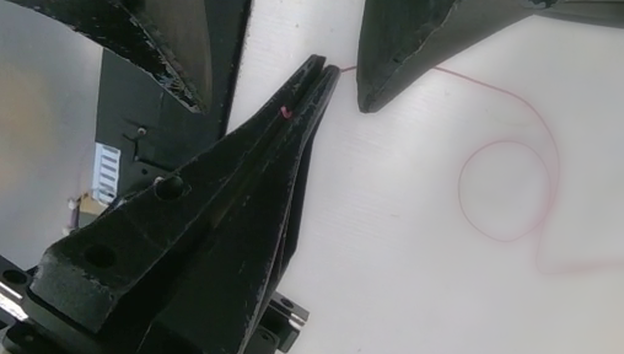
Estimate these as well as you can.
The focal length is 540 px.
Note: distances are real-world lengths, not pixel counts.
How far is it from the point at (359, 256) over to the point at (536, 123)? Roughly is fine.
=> roughly 8 inches
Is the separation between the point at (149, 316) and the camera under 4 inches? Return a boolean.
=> false
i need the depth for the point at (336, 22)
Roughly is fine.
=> roughly 17 inches
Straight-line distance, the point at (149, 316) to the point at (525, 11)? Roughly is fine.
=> roughly 4 inches
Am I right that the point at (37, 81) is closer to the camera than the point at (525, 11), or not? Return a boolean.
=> false
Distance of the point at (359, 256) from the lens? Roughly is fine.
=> roughly 20 inches
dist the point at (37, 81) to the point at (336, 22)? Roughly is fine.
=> roughly 13 inches
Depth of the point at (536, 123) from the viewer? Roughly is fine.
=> roughly 17 inches
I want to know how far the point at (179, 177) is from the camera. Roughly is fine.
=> roughly 6 inches
